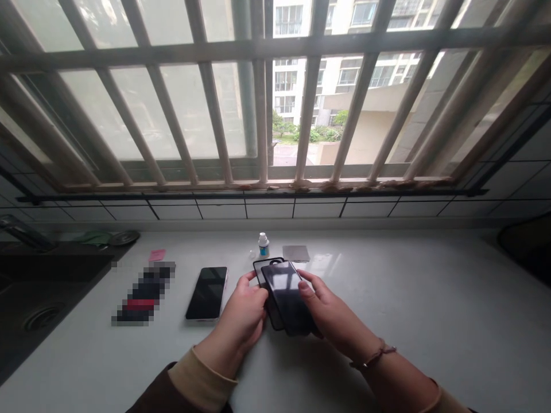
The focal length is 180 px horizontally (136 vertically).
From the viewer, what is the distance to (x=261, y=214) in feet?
1.965

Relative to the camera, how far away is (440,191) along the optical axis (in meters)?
0.567

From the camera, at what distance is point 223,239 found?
22.97 inches

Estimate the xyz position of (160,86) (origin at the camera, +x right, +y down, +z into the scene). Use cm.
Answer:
(-23.8, -32.9, 36.0)

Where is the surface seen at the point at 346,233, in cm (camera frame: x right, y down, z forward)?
(23.5, 11.9, 64.1)

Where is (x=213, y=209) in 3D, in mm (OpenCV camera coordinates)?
(-202, 11, 579)

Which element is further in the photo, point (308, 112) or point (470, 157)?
point (470, 157)

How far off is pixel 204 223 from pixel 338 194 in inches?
17.61

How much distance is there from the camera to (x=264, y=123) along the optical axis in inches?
16.55

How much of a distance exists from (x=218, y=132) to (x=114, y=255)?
55.4 centimetres

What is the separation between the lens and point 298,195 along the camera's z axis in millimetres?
547

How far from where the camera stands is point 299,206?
23.22 inches

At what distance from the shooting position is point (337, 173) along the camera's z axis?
20.69 inches

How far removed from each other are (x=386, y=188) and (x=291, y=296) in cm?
45.4

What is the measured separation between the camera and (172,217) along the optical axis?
0.590 meters

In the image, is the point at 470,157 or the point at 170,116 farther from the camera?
the point at 470,157

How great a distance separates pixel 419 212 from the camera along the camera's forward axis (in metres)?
0.632

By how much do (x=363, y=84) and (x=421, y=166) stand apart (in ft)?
1.026

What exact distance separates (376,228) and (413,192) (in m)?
0.181

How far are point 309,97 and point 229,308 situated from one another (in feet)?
1.825
